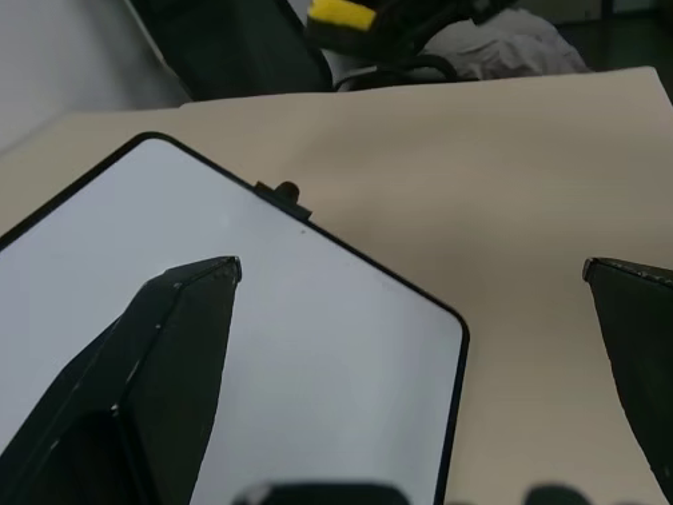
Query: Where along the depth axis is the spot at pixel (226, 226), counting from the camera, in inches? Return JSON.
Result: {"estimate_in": 10.1}
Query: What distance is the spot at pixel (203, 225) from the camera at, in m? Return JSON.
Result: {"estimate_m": 0.251}
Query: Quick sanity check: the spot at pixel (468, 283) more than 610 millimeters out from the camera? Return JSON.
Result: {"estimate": false}
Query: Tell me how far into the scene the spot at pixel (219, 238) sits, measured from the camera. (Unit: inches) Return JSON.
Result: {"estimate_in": 9.9}
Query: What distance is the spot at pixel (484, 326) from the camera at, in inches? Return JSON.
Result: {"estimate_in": 11.6}
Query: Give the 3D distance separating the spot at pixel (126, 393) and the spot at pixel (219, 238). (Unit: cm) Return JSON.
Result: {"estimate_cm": 19.2}
